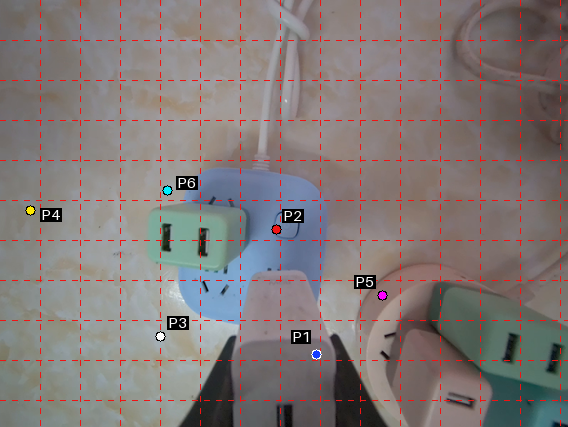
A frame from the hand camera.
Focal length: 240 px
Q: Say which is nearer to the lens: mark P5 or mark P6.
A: mark P5
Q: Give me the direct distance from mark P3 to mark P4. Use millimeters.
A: 150
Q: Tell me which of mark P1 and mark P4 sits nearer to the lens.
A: mark P1
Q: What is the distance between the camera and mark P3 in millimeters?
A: 201
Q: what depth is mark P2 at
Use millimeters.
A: 153
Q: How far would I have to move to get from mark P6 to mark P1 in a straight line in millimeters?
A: 167
